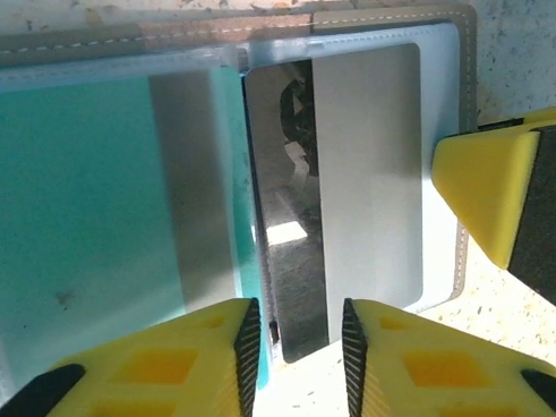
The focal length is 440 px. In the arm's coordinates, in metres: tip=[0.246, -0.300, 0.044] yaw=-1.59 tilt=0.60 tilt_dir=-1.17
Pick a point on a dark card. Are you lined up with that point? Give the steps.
Dark card: at (285, 228)
Going straight down, the gripper lands at: (239, 260)
Error right in the image: about 0.015 m
Error up in the image: about 0.006 m
Image right, in the arm's axes = (cos(yaw), sin(yaw)) = (cos(-1.59), sin(-1.59)) = (-0.019, -1.000)
Image up, in the arm's axes = (-sin(yaw), cos(yaw)) = (1.000, -0.019)
Move = error right * image right + error up * image up = 0.015 * (-0.019, -1.000) + 0.006 * (1.000, -0.019) = (0.006, -0.015) m
Target = tip + move = (0.246, -0.300) + (0.006, -0.015) = (0.252, -0.315) m
Length of the move = sqrt(0.006^2 + (-0.015)^2) = 0.016 m
Lined up (within 0.02 m)? 0.016 < 0.02, so yes
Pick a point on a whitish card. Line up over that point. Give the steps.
Whitish card: at (368, 184)
Going straight down, the gripper lands at: (239, 260)
Error right in the image: about 0.044 m
Error up in the image: about 0.015 m
Image right, in the arm's axes = (cos(yaw), sin(yaw)) = (cos(-1.59), sin(-1.59)) = (-0.019, -1.000)
Image up, in the arm's axes = (-sin(yaw), cos(yaw)) = (1.000, -0.019)
Move = error right * image right + error up * image up = 0.044 * (-0.019, -1.000) + 0.015 * (1.000, -0.019) = (0.014, -0.044) m
Target = tip + move = (0.246, -0.300) + (0.014, -0.044) = (0.260, -0.344) m
Length of the move = sqrt(0.014^2 + (-0.044)^2) = 0.046 m
Lined up before moving (within 0.02 m)? 0.046 >= 0.02, so no
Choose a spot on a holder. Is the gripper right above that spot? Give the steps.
Holder: at (386, 18)
Going straight down, the gripper lands at: (239, 260)
Error right in the image: about 0.049 m
Error up in the image: about 0.064 m
Image right, in the arm's axes = (cos(yaw), sin(yaw)) = (cos(-1.59), sin(-1.59)) = (-0.019, -1.000)
Image up, in the arm's axes = (-sin(yaw), cos(yaw)) = (1.000, -0.019)
Move = error right * image right + error up * image up = 0.049 * (-0.019, -1.000) + 0.064 * (1.000, -0.019) = (0.063, -0.050) m
Target = tip + move = (0.246, -0.300) + (0.063, -0.050) = (0.309, -0.350) m
Length of the move = sqrt(0.063^2 + (-0.050)^2) = 0.080 m
Lined up (within 0.02 m)? 0.080 >= 0.02, so no
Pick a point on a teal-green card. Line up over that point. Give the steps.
Teal-green card: at (48, 216)
Going straight down, the gripper lands at: (239, 260)
Error right in the image: about -0.043 m
Error up in the image: about 0.021 m
Image right, in the arm's axes = (cos(yaw), sin(yaw)) = (cos(-1.59), sin(-1.59)) = (-0.019, -1.000)
Image up, in the arm's axes = (-sin(yaw), cos(yaw)) = (1.000, -0.019)
Move = error right * image right + error up * image up = -0.043 * (-0.019, -1.000) + 0.021 * (1.000, -0.019) = (0.022, 0.043) m
Target = tip + move = (0.246, -0.300) + (0.022, 0.043) = (0.268, -0.257) m
Length of the move = sqrt(0.022^2 + 0.043^2) = 0.048 m
Lined up before moving (within 0.02 m)? 0.048 >= 0.02, so no
